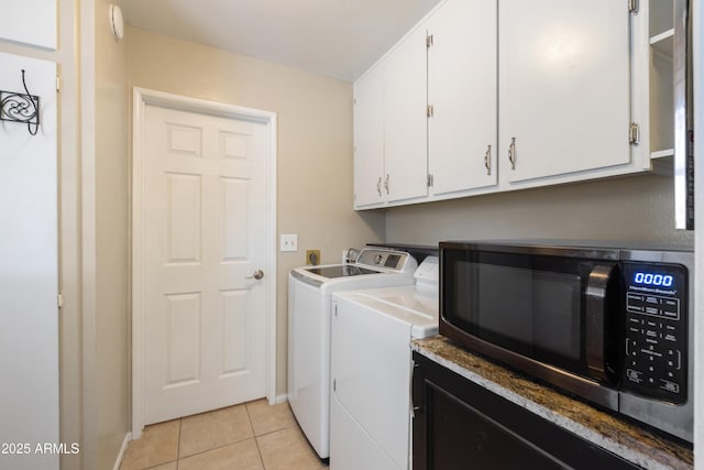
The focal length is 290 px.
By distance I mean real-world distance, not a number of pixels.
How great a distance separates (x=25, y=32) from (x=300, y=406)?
2112mm

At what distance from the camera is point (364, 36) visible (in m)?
1.83

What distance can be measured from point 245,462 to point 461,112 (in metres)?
2.12

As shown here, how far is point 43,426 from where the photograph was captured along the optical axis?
42.2 inches

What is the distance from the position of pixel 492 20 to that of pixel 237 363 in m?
2.46

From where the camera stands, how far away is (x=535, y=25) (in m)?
1.08

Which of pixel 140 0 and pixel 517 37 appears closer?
pixel 517 37

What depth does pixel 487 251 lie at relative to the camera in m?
0.85

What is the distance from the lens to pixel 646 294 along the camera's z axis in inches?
20.6

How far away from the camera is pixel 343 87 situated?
2396 millimetres

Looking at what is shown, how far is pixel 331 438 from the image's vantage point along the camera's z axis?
4.89ft

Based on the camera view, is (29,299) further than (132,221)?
No

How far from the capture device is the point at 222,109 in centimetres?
199

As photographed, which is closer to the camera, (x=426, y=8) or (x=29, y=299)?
(x=29, y=299)

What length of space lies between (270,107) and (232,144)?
0.39 m

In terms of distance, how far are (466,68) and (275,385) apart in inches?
90.1

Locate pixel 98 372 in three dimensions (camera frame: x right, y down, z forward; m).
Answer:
(-1.05, 0.57, 1.22)

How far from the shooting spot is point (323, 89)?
2.32 meters

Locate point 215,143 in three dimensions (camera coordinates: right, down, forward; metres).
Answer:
(-0.95, -0.63, 2.04)

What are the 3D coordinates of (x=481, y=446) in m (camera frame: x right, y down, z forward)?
(0.33, 0.54, 0.75)

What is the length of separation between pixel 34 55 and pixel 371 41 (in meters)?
1.62

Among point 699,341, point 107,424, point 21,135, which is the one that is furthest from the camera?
point 107,424

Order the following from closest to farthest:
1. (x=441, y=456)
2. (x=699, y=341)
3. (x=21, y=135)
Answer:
(x=699, y=341), (x=441, y=456), (x=21, y=135)
